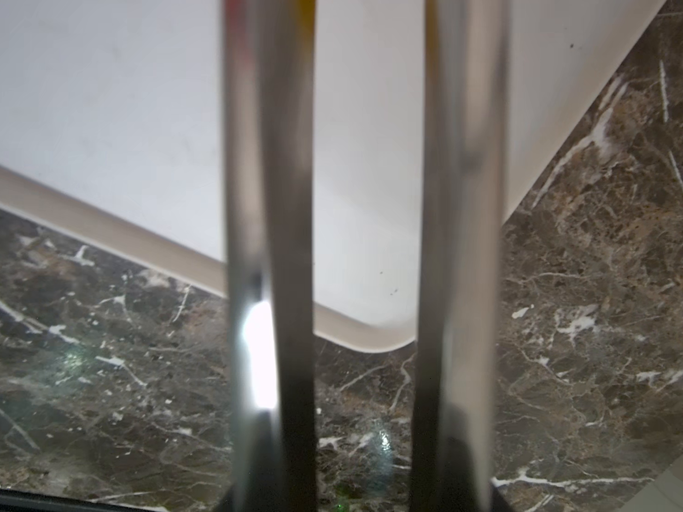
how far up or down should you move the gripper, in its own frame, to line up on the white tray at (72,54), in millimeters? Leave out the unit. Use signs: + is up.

93

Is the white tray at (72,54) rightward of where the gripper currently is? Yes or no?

no

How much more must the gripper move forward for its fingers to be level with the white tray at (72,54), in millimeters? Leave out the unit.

74

